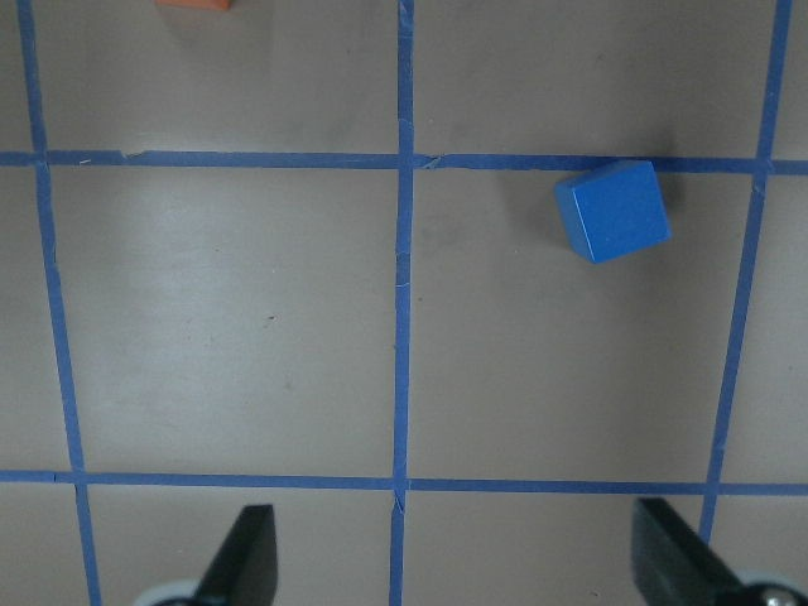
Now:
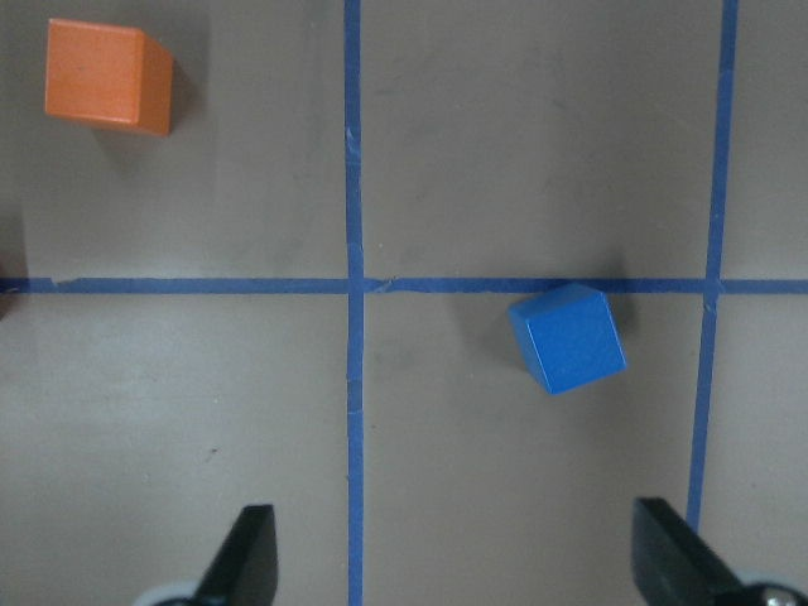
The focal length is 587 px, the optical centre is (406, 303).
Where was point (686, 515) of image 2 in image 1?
[718, 396]
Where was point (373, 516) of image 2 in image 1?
[418, 385]
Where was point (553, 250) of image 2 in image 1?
[602, 127]
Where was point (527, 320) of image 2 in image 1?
[573, 189]
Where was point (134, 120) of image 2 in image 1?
out of view
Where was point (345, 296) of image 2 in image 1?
[395, 171]
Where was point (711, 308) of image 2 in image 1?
[759, 189]
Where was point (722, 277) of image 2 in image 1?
[773, 157]
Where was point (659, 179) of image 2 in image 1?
[714, 54]
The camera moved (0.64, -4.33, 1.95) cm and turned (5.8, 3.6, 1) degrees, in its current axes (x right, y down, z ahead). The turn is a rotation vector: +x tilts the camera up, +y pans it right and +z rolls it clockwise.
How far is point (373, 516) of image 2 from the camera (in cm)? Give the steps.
Same point in image 1: (418, 385)
Lens distortion: small
With the camera's turn undone = (418, 385) rotated by (-5.8, -3.6, -1) degrees = (383, 447)
Disparity in y = 447 − 516 = -69 px
Pixels from centre = 447 − 303 = 144 px
Depth = (focal length × move down − pixels from centre × move ahead) / disparity = (587 × (-4.33) − 144 × 1.95) / (-69) = (-2541.71 − 280.8) / (-69) = -2822.51 / (-69) = 40.9 cm
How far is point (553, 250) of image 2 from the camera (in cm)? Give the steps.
Same point in image 1: (602, 127)
Lens distortion: small
With the camera's turn undone = (602, 127) rotated by (-5.8, -3.6, -1) degrees = (555, 190)
Disparity in y = 190 − 250 = -60 px
Pixels from centre = 190 − 303 = -113 px
Depth = (focal length × move down − pixels from centre × move ahead) / disparity = (587 × (-4.33) − (-113) × 1.95) / (-60) = (-2541.71 − (-220.35)) / (-60) = -2321.36 / (-60) = 38.7 cm
